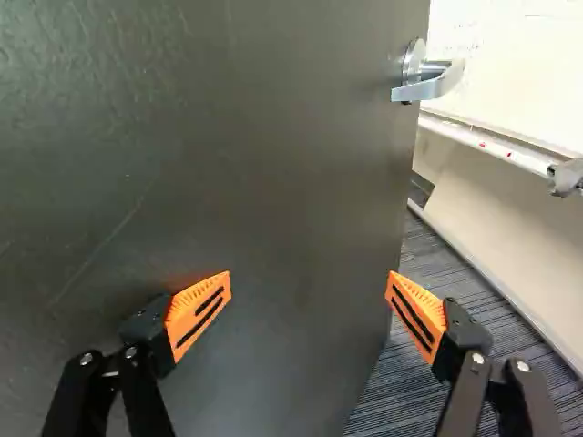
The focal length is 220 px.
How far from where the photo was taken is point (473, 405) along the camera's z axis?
81mm

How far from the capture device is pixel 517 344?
868 mm

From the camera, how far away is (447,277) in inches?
45.68

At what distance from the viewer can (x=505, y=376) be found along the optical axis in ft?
0.317

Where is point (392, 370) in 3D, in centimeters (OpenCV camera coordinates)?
(38.4, 59.3, 89.0)

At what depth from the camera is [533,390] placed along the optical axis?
0.085m

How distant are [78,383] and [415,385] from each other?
1.082 meters

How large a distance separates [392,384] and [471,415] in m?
1.006

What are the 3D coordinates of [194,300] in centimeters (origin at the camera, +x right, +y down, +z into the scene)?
(-6.8, 4.7, 14.1)

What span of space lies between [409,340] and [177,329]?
1.105 metres

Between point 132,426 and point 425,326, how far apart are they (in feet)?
0.472

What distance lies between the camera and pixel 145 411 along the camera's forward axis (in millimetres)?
80

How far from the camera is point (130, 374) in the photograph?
9.3cm

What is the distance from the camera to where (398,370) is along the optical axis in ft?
2.915

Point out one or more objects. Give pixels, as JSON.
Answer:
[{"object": "handle", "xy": [440, 81]}]
